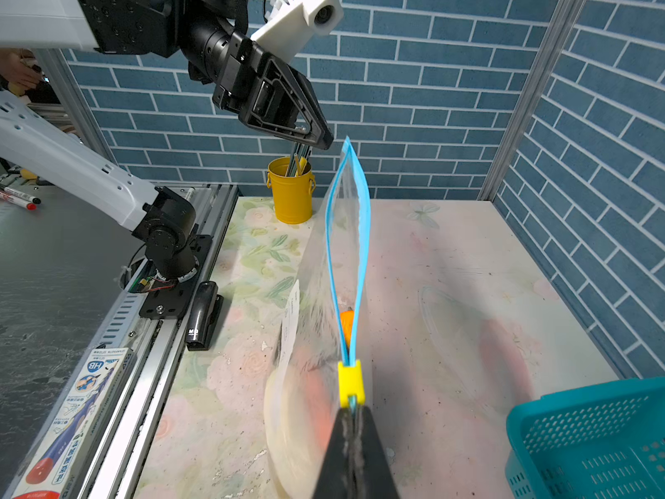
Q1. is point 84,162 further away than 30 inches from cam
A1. Nope.

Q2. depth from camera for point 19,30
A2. 10.8 inches.

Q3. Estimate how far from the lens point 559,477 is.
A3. 13.1 inches.

